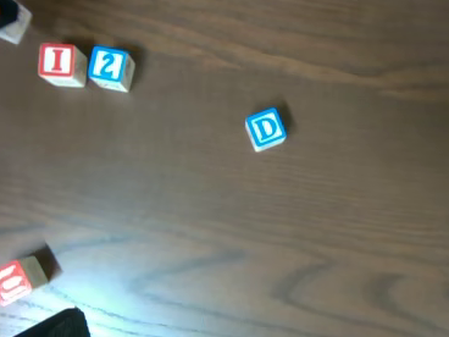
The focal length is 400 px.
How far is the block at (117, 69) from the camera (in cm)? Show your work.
Actual span ≈ 3.6 cm
Opposite edges: (91, 64), (132, 73)
Span in pixels = √((132 - 91)² + (73 - 64)²) = 42 px
Distance = focal length × actual span / span in pixels = 400 × 3.6 / 42 = 34.3 cm
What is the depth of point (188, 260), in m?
0.382
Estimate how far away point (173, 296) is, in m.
0.379
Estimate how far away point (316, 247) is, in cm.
39.3
